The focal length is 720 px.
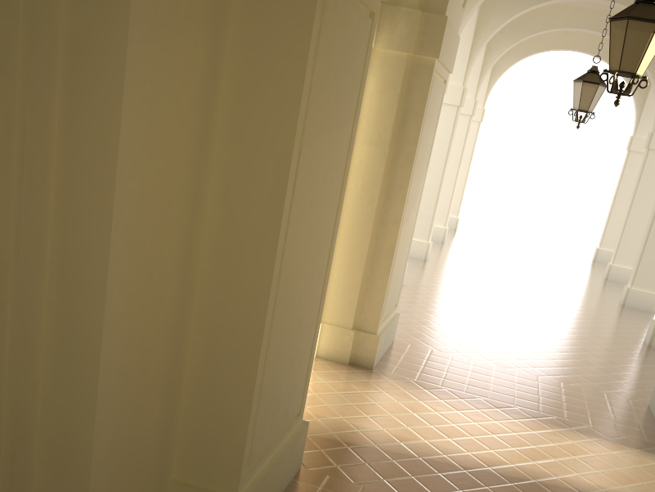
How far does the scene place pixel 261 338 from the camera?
4166 millimetres

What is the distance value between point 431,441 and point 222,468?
3019mm

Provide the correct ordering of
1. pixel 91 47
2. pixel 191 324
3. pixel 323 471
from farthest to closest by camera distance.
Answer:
pixel 323 471, pixel 191 324, pixel 91 47

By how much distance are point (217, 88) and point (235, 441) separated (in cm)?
204

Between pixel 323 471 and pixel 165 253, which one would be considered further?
pixel 323 471

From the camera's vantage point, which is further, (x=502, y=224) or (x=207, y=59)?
(x=502, y=224)

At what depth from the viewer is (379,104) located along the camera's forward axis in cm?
825

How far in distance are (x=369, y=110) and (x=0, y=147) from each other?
5.72 m

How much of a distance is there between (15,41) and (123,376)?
5.15 ft

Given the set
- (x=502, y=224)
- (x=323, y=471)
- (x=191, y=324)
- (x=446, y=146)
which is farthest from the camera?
(x=502, y=224)

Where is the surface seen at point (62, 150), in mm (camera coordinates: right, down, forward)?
(-1150, -406, 3224)

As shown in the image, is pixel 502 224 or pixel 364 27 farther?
pixel 502 224

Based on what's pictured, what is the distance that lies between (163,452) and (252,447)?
1.85ft

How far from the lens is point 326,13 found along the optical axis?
4.06m

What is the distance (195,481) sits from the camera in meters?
4.40

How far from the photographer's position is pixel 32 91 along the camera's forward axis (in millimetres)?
3029

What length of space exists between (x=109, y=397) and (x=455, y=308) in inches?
395

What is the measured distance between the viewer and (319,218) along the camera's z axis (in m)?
4.82

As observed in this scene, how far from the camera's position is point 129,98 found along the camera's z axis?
3170 mm

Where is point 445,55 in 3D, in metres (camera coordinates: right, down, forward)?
(1.32, -2.11, 8.50)

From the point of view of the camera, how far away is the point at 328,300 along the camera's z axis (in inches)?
341

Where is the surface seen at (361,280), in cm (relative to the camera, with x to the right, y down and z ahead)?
(41, 41, 854)

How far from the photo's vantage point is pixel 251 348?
419 cm
